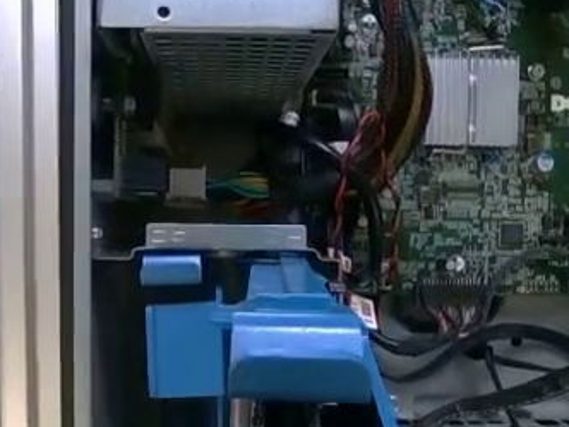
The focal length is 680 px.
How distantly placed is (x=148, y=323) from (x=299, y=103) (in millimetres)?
165

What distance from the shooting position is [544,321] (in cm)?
35.2

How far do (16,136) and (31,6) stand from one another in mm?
65

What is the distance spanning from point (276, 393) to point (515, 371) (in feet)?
0.931

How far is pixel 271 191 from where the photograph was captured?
26.9 centimetres

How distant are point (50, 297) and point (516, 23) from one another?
0.862ft

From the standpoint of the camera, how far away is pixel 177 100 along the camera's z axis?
272 millimetres

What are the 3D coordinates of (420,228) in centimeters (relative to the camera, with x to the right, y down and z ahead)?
(6.5, 0.8, 33.4)

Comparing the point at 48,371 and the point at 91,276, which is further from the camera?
the point at 48,371

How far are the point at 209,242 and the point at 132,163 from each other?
36 millimetres

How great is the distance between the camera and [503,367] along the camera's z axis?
0.351 m

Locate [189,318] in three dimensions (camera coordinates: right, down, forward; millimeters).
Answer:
(-26, 29, 185)

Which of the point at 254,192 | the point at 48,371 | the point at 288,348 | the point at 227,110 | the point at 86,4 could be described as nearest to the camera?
the point at 288,348

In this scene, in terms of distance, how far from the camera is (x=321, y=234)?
0.914 feet

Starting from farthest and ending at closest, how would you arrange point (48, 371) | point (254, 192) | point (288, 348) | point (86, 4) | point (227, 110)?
point (48, 371) → point (227, 110) → point (254, 192) → point (86, 4) → point (288, 348)

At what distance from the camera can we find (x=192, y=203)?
24.7 centimetres

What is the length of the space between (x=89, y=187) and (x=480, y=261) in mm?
222

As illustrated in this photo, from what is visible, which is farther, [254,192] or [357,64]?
[357,64]

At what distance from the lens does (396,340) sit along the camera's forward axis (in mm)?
335

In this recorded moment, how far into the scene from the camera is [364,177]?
0.857 ft

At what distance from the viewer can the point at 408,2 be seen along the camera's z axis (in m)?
0.265

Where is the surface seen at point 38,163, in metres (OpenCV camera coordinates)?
(-0.122, -0.025, 0.331)
